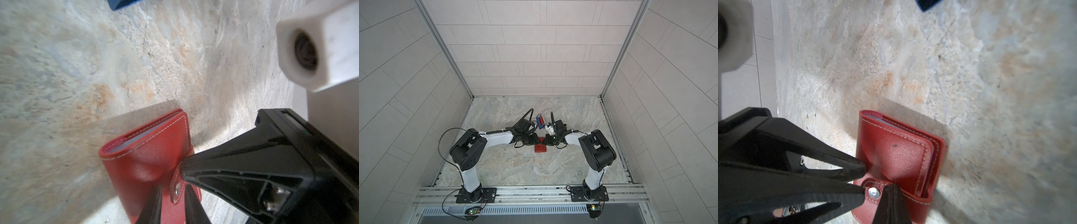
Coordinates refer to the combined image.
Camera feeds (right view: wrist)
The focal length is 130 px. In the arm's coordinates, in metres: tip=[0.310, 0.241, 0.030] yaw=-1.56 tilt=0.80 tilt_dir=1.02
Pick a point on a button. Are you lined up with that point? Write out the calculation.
Button: at (873, 192)
Going straight down, the gripper lands at: (904, 181)
Error right in the image ≈ -0.012 m
Error up in the image ≈ -0.002 m
Image right, in the arm's axes = (cos(yaw), sin(yaw)) = (cos(-1.56), sin(-1.56)) = (0.011, -1.000)
Image up, in the arm's axes = (-sin(yaw), cos(yaw)) = (1.000, 0.011)
Move = error right × image right + error up × image up = -0.012 × (0.011, -1.000) + (-0.002) × (1.000, 0.011) = (-0.002, 0.012) m
New position = tip + move = (0.310, 0.241) + (-0.002, 0.012) = (0.308, 0.253) m
Distance to move = √((-0.002)² + 0.012²) = 0.012 m
Lined up (within 0.02 m)? 0.012 < 0.02, so yes
